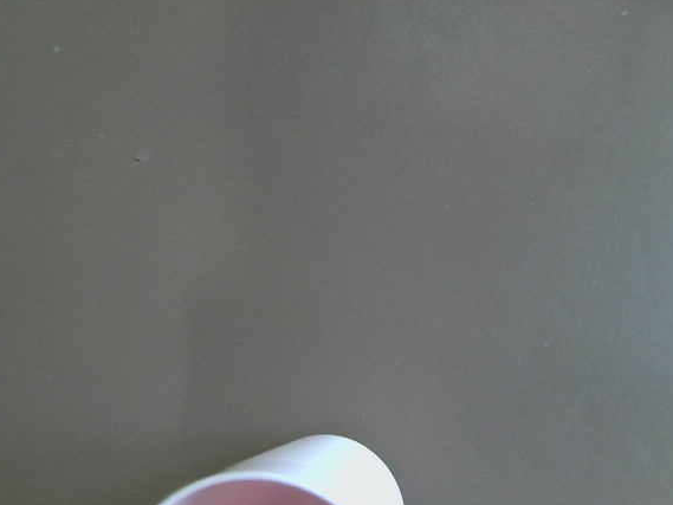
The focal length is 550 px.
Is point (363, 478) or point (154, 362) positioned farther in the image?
point (154, 362)

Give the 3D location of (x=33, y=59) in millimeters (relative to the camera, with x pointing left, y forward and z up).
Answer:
(127, 231, 81)

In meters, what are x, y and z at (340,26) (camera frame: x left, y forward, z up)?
(-0.002, 0.229, 0.095)

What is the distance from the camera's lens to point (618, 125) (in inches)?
8.78

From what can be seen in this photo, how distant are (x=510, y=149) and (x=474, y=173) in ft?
0.058

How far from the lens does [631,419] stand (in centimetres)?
21.4

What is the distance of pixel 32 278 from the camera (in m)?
0.224

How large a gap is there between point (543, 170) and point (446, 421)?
10.9 cm

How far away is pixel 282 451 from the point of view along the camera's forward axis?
209 millimetres

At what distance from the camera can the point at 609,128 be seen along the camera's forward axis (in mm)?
223

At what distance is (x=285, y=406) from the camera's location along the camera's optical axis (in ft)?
0.713

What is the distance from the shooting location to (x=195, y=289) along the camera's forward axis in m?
0.222

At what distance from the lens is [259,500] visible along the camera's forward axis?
0.718 ft

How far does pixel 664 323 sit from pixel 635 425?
0.042m

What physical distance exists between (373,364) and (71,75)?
0.173 meters

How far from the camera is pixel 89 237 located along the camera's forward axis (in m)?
0.224

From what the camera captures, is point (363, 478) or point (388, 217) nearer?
point (363, 478)

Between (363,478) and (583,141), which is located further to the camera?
(583,141)

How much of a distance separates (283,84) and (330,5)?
0.129 feet

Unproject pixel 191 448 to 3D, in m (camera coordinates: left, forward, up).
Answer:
(0.057, 0.217, -0.077)

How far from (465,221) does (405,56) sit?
74mm
